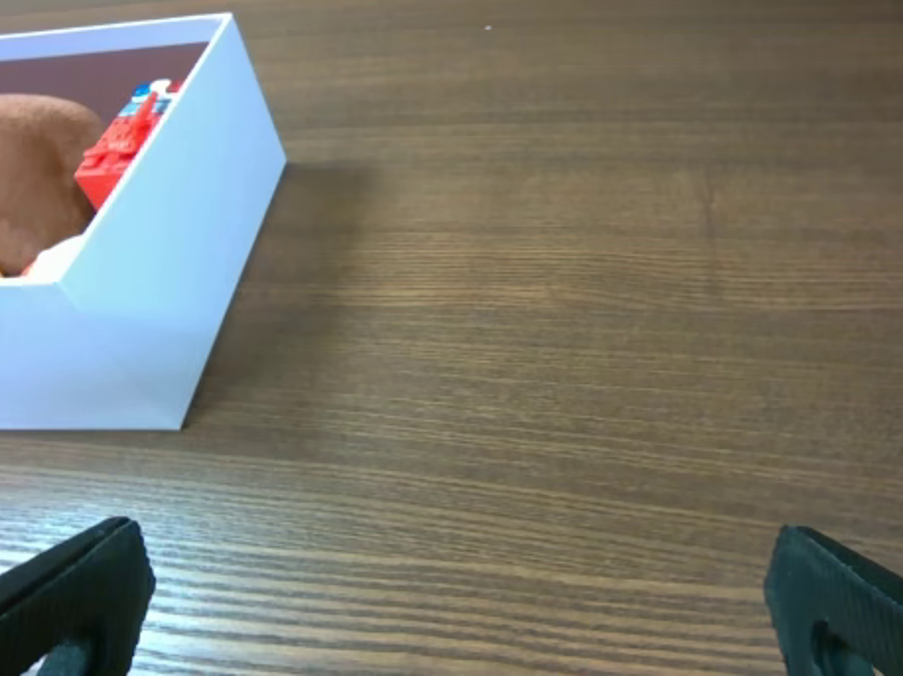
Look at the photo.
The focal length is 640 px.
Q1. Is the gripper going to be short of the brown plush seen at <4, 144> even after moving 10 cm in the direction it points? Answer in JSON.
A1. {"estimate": true}

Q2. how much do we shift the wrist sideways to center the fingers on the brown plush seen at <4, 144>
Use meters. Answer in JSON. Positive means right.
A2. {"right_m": -0.204}

